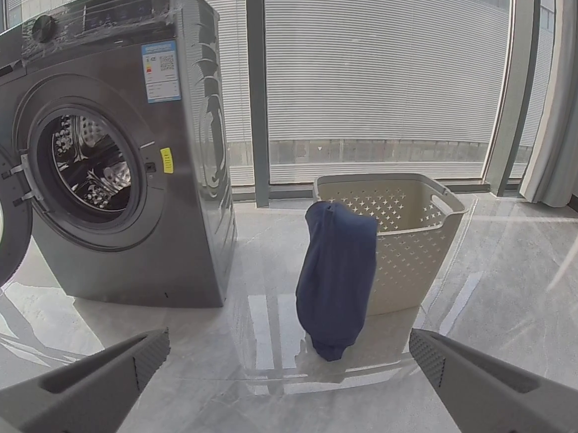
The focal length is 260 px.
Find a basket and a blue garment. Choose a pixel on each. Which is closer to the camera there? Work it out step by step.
Basket: at (419, 216), depth ≈ 77.5 cm
Blue garment: at (337, 278), depth ≈ 52.9 cm
Depths: 52.9 < 77.5
Closer: blue garment
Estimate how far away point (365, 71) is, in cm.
115.6
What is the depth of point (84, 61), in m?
0.39
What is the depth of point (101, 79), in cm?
41.2
